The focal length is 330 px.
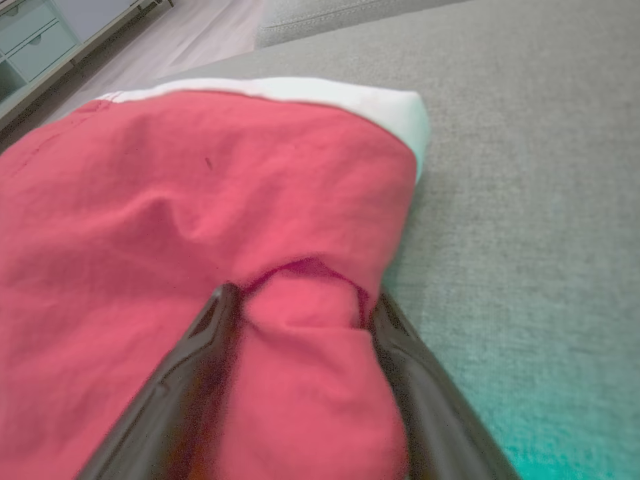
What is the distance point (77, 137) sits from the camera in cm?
11.3

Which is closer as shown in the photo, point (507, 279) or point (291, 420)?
point (291, 420)

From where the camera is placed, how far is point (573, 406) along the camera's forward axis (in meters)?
0.07

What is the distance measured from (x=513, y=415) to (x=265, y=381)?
5.7 centimetres

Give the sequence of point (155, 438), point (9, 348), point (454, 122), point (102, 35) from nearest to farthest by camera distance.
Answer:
point (155, 438), point (9, 348), point (454, 122), point (102, 35)

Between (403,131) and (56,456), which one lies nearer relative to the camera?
(56,456)

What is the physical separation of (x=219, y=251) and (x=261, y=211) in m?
0.02

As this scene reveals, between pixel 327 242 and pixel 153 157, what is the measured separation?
0.214ft

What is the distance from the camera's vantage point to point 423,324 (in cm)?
9.1

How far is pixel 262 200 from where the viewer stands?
0.303ft

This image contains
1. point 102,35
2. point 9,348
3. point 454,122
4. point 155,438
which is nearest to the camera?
point 155,438

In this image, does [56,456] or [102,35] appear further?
[102,35]

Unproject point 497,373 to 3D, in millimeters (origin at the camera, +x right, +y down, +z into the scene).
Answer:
(43, 32, 79)

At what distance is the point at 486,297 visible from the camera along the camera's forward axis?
91 mm

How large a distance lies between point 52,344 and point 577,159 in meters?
0.17

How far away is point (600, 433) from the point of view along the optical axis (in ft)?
0.22

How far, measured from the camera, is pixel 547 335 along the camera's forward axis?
0.08 metres

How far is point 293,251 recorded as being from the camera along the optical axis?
8.5cm

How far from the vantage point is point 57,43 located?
177.3 centimetres

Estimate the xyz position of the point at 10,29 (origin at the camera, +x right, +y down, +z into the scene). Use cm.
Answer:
(-156.6, -108.0, 155.6)

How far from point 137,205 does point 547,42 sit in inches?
7.41

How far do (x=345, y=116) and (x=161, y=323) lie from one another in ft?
0.27

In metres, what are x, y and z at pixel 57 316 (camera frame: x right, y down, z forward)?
(-0.074, 0.021, 0.085)
